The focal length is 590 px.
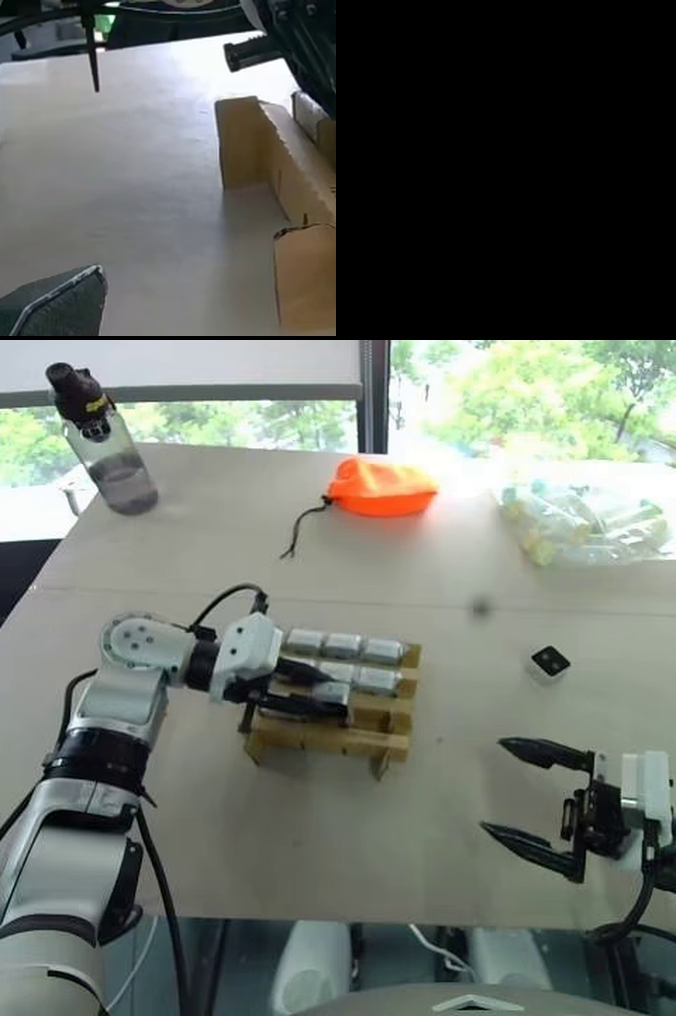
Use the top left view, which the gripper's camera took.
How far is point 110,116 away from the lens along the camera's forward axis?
47.0 cm

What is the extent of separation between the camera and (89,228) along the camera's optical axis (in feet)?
1.029

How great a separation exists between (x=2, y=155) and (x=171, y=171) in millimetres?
121

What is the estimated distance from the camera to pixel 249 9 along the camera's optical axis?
323 mm

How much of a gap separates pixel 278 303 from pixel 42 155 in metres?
0.230

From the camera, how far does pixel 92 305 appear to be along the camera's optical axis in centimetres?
9.7

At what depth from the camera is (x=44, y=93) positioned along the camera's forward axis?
0.537 metres

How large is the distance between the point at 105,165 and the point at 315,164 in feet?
0.502

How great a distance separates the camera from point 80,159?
0.396 m

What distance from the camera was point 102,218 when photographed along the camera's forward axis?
0.321m

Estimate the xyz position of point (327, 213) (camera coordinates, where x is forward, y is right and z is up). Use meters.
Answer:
(0.235, 0.065, -0.018)

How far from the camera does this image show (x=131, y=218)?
1.046 ft

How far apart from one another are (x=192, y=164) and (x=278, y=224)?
0.302 ft

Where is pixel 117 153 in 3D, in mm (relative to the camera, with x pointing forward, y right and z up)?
(399, -31, 9)

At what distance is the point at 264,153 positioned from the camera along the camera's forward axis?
12.80 inches

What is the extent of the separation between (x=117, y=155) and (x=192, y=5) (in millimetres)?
104

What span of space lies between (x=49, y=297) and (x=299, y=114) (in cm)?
24.8

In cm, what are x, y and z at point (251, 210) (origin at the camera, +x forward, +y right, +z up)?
(31.4, 4.5, -2.2)
